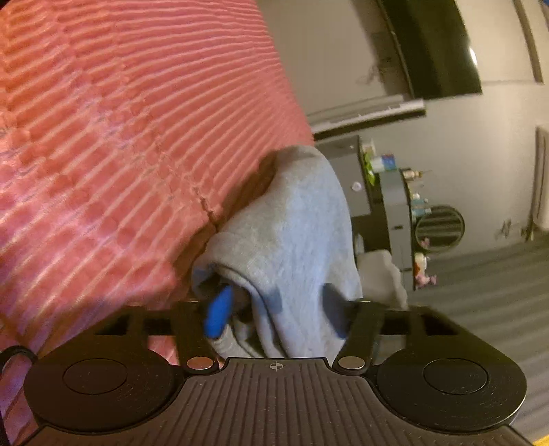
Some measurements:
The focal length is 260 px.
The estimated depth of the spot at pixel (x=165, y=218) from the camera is 6.1in.
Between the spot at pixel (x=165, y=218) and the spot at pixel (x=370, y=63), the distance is 70.5in.
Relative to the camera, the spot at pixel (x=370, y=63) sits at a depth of 54.6in.
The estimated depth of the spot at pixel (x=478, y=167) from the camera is 57.6in.
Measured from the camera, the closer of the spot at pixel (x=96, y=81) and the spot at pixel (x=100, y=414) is the spot at pixel (x=100, y=414).
